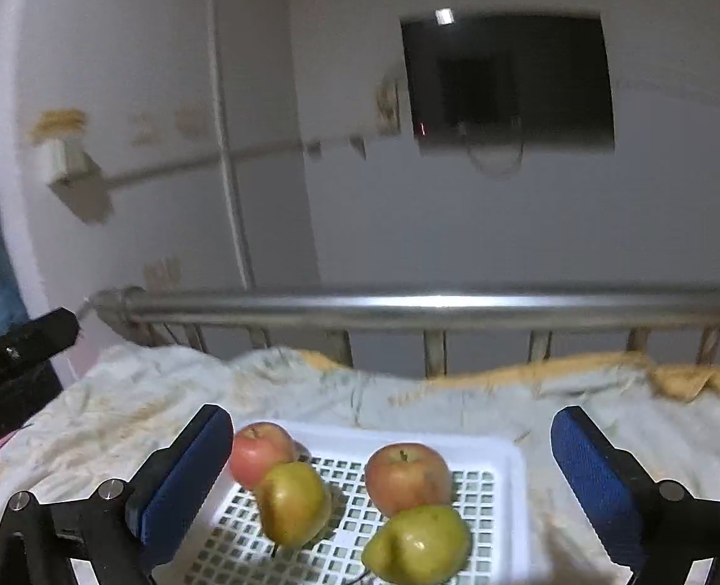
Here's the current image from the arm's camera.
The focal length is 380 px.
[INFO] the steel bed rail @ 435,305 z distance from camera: 47.8 cm
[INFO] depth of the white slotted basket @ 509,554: 24.1 cm
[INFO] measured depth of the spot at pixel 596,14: 95.6 cm
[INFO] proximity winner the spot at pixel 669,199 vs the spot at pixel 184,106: The spot at pixel 184,106
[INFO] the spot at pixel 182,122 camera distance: 89.7 cm
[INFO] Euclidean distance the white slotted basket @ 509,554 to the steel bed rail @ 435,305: 31.0 cm
